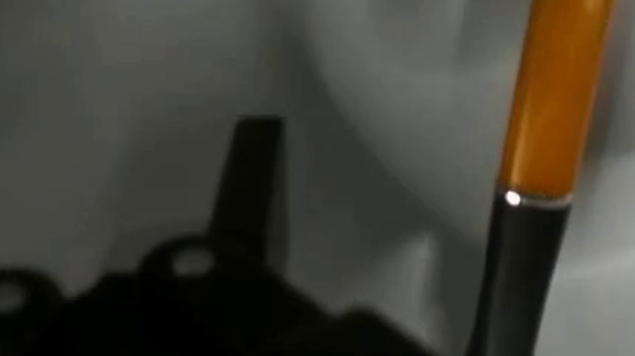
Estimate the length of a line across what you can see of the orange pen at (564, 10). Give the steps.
Real size: about 1.3 cm
Opposite edges: (530, 4), (612, 19)
Size in pixels = sqrt((612 - 530)^2 + (19 - 4)^2) = 83 px
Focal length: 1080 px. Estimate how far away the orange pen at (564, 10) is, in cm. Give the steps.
Depth = focal length * real size / size in pixels = 1080 * 1.3 / 83 = 16.9 cm
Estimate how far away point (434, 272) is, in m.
0.195
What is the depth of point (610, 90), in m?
0.191
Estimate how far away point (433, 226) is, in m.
0.196
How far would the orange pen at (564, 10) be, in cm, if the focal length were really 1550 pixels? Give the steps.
Depth = focal length * real size / size in pixels = 1550 * 1.3 / 83 = 24.3 cm
